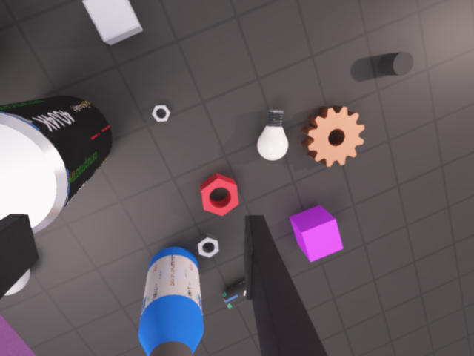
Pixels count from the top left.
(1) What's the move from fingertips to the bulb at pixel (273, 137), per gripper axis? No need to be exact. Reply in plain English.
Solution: Roughly 8 centimeters to the right, 1 centimeter up and 15 centimeters forward.
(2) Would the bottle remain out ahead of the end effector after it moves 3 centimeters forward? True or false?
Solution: True.
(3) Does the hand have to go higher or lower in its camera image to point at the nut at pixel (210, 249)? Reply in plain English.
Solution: It has to go down to point at the nut at pixel (210, 249).
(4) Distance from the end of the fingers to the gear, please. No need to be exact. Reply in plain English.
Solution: approx 22 centimeters
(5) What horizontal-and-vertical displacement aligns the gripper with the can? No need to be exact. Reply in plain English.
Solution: Roughly 5 centimeters to the left and 3 centimeters up.
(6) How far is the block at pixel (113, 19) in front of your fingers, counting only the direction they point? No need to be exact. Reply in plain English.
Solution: Approx. 13 centimeters.
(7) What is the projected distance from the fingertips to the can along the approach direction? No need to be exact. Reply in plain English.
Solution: Still 3 centimeters.
